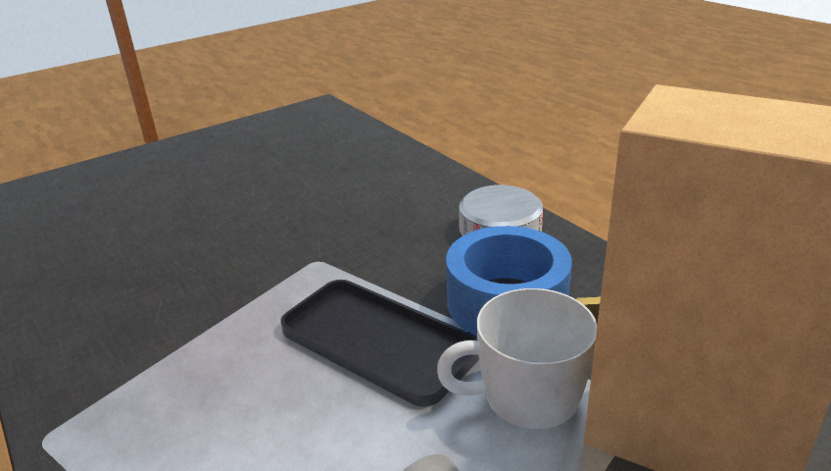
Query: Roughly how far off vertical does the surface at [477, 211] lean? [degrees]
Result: 89
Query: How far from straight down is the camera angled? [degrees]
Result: 58
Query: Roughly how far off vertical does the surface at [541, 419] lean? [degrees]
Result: 10
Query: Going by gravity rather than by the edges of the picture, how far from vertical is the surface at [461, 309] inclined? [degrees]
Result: 0
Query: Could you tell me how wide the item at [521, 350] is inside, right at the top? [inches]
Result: 3
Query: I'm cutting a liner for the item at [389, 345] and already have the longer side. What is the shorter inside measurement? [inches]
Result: 3
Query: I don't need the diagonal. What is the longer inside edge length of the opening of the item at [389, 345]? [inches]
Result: 6
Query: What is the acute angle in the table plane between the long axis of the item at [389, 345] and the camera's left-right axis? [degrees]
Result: 37
